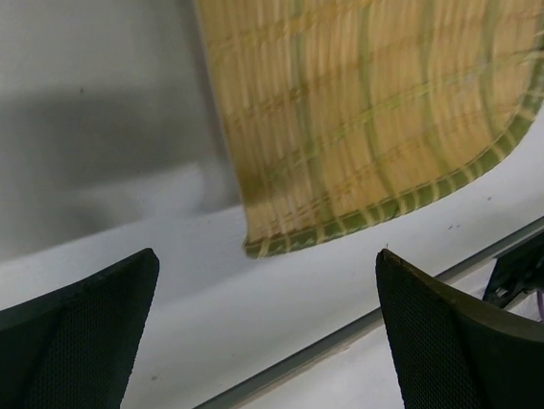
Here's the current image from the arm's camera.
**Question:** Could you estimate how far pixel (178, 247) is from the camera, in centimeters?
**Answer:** 18.1 cm.

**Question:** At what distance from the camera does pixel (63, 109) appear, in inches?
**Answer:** 5.2 in.

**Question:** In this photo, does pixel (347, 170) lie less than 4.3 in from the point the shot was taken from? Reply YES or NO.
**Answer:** NO.

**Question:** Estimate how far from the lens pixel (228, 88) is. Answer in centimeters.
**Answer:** 13.7 cm.

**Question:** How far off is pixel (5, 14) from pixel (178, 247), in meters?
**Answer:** 0.108 m.

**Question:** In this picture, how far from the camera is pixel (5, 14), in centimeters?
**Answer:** 11.3 cm.

